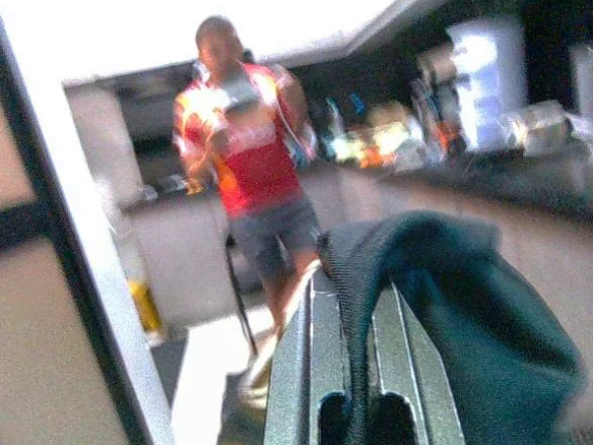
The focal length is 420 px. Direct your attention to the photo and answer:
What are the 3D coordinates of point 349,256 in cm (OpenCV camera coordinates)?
(1.2, 0.8, 9.4)

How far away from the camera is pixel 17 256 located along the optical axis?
80.1cm

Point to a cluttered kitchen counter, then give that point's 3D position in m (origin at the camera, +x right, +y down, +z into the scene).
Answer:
(535, 171), at (0.553, -0.119, 0.957)

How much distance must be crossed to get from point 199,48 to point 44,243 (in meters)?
0.937

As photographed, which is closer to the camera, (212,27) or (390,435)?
(390,435)

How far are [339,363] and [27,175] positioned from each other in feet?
3.246

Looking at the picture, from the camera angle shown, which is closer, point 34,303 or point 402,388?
point 402,388

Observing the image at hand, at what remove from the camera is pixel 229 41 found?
145.6 centimetres

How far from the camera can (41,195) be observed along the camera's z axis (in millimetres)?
890

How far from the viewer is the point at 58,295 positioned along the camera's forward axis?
891 millimetres

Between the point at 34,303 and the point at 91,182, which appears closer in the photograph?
the point at 34,303

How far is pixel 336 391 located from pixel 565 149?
4.052 ft

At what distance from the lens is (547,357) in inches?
4.12

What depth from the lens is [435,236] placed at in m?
0.104

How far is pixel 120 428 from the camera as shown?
1.016 meters

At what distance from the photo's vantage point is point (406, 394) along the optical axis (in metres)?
0.067

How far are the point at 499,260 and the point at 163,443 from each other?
133.3cm

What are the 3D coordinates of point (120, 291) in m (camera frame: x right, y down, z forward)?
(-0.474, 0.184, 1.120)
